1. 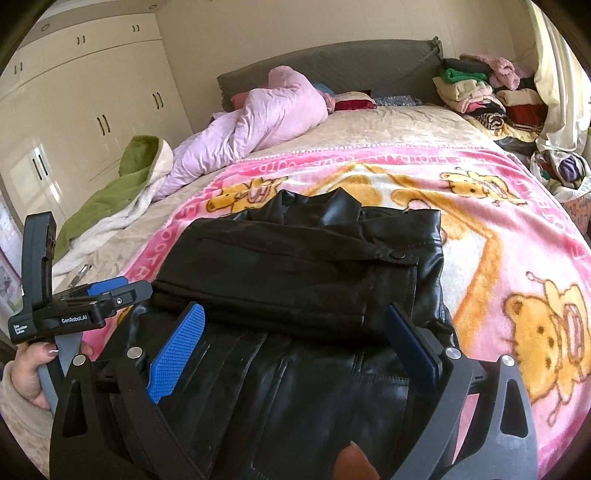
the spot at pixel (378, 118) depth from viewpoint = 105 cm
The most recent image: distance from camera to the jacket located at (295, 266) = 29 cm
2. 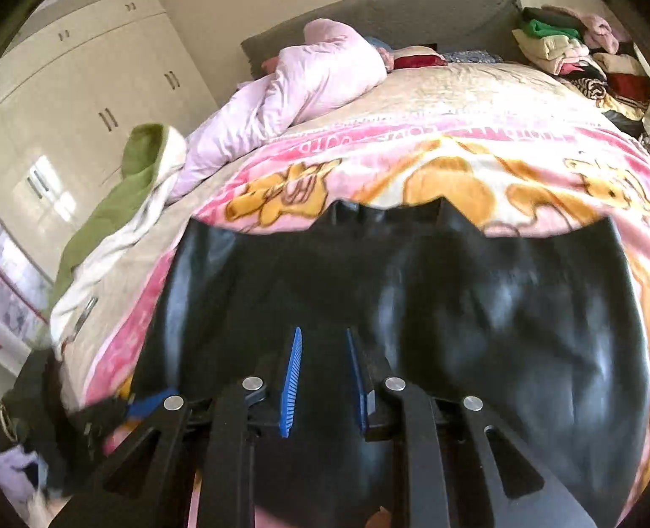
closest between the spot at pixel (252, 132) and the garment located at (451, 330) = the garment located at (451, 330)
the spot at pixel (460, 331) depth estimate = 15 cm
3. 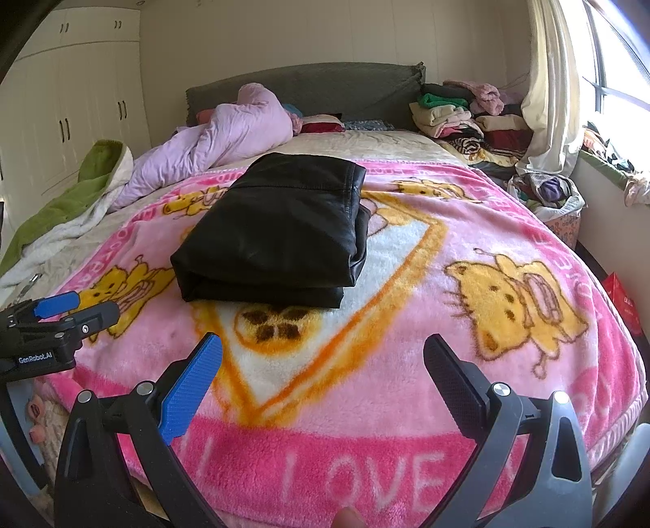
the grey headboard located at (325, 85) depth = 163 cm
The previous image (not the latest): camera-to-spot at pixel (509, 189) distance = 27 cm
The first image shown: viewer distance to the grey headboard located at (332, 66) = 146 cm
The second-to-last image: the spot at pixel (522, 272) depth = 16 cm
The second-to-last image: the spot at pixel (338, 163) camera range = 44 cm
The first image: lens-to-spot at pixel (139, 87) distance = 159 cm
